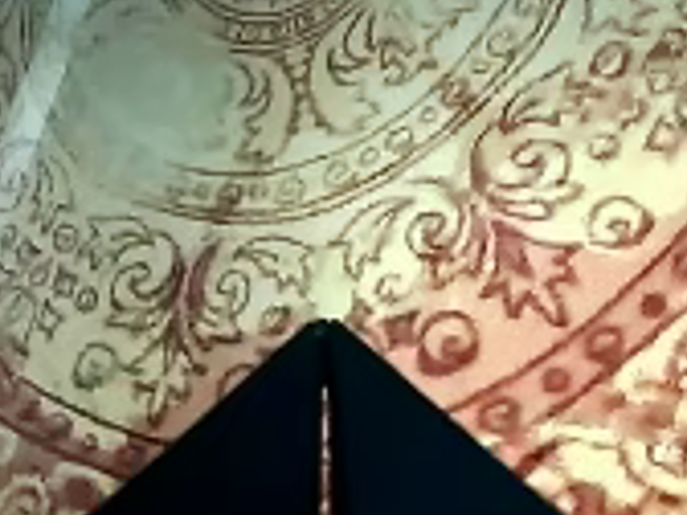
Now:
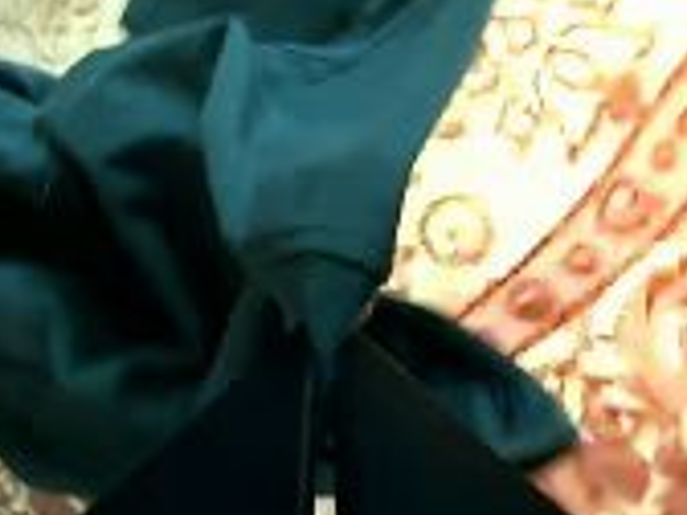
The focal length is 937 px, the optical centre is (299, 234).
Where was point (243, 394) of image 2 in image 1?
on the gripper
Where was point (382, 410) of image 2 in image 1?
on the gripper
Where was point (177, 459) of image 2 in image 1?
on the gripper
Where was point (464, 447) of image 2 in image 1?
on the gripper
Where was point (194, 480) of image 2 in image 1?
on the gripper
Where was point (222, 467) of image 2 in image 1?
on the gripper
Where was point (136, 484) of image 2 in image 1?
on the gripper
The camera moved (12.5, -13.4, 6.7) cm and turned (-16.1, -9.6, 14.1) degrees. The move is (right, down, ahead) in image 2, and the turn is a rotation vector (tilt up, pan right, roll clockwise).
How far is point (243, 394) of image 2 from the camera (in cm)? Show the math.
Same point in image 1: it moves with the camera, so can't triangulate
Depth by eye ≈ 13.2 cm
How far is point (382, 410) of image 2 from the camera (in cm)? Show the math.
Same point in image 1: it moves with the camera, so can't triangulate
Depth by eye ≈ 12.7 cm
